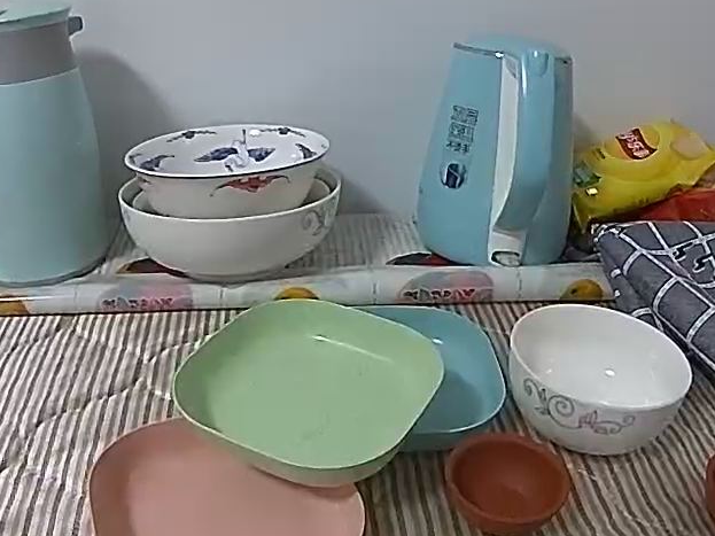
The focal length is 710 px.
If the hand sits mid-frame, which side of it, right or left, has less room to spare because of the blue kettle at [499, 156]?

Right.

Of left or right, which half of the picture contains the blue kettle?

Right.

